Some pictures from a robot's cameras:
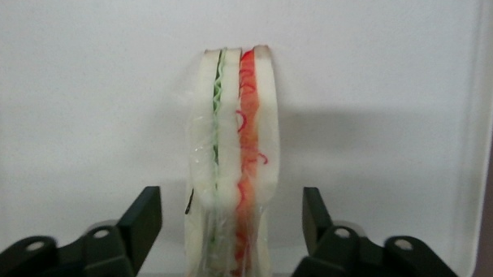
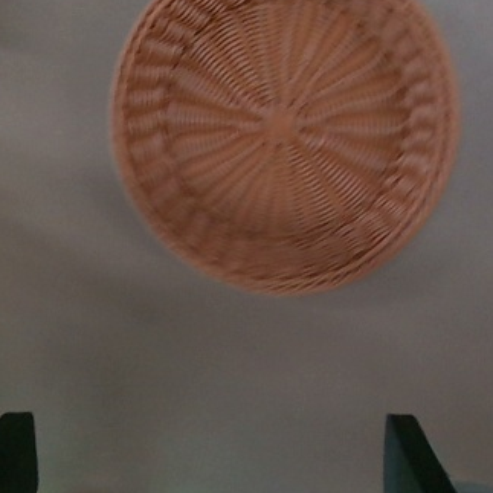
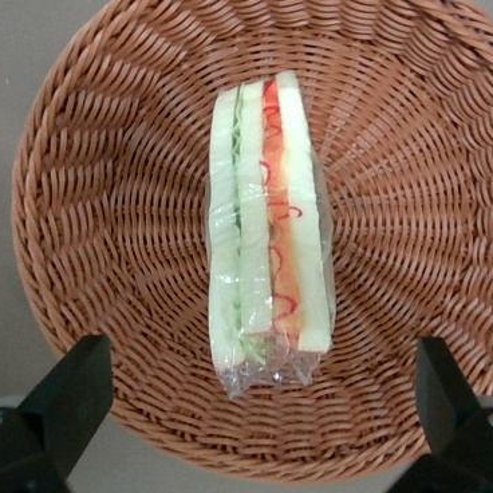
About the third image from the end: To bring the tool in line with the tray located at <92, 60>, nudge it left.
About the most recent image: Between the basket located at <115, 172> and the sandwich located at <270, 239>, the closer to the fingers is the sandwich.
